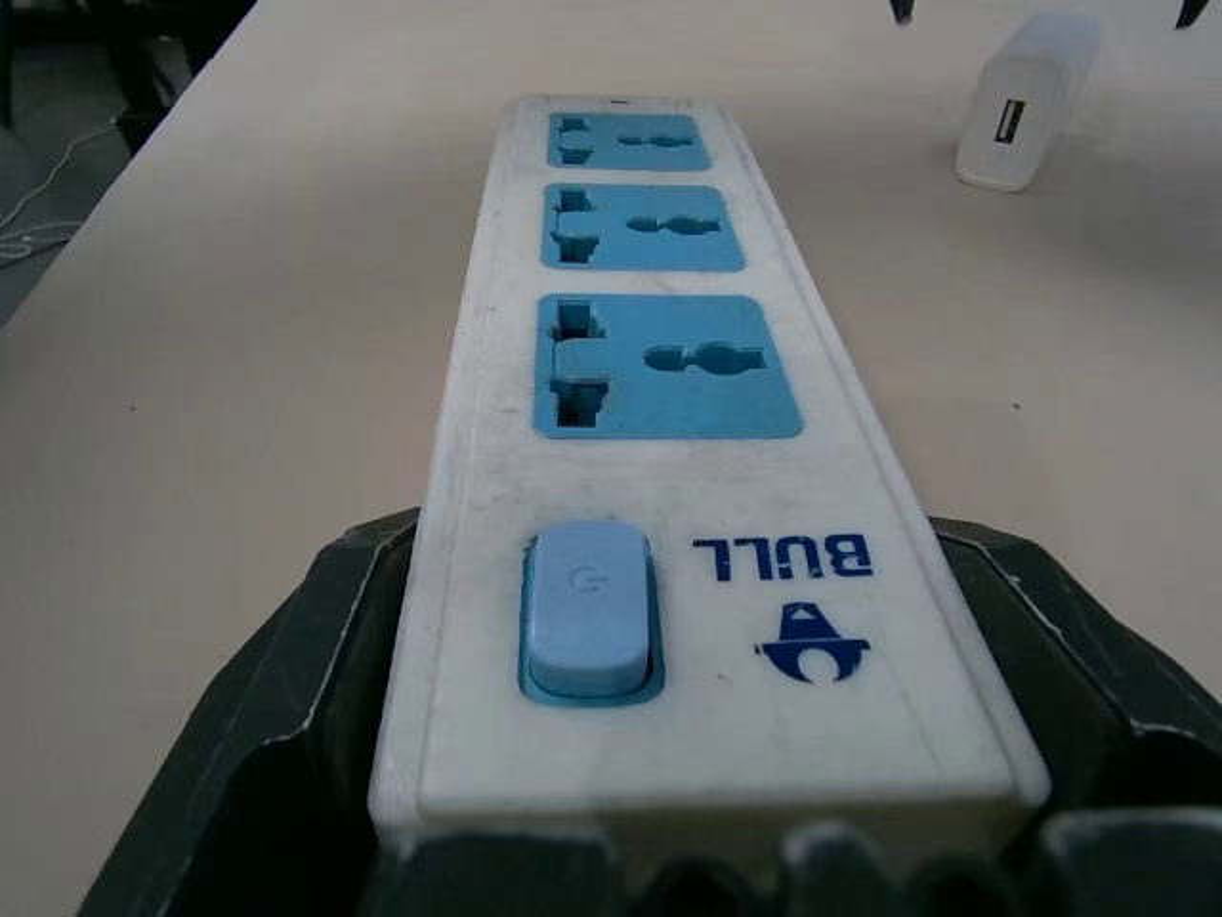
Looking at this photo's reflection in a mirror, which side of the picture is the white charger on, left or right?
Left.
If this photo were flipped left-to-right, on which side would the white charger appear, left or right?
Left.
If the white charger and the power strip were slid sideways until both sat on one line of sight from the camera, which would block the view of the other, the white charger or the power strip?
The power strip.
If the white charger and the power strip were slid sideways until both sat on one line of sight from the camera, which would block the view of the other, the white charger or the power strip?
The power strip.
